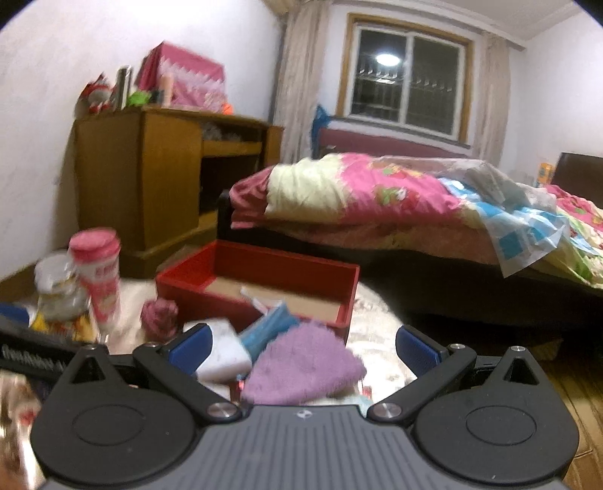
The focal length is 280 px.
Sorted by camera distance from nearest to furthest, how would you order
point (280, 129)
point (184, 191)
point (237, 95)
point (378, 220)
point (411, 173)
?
point (378, 220), point (411, 173), point (184, 191), point (280, 129), point (237, 95)

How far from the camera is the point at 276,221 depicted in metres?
0.656

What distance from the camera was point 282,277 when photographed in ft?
1.703

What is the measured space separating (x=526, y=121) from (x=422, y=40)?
58.67 inches

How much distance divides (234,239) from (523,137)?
3317 mm

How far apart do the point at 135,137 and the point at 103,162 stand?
209mm

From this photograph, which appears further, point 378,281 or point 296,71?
point 296,71

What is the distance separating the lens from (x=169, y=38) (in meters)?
1.059

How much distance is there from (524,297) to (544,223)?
8.24 inches

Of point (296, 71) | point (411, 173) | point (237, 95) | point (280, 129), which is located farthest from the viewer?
point (296, 71)

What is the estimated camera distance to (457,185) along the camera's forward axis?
649mm

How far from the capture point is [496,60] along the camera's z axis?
1951 mm

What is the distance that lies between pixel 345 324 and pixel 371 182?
40.6 cm

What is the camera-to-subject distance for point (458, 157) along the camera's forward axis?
8.169 feet

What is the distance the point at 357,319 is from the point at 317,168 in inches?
15.63

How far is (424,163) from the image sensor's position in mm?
800

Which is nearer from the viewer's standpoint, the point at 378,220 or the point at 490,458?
the point at 490,458

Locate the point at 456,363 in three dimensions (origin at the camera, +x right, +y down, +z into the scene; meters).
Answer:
(0.048, 0.032, 0.075)

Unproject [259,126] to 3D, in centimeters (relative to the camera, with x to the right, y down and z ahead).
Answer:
(-25.8, -77.7, 147.5)

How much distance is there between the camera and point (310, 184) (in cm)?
62.6

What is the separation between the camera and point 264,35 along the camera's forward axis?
2054mm

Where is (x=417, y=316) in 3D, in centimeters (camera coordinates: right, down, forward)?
(29.5, 14.4, 68.6)

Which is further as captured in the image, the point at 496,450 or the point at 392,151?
the point at 392,151
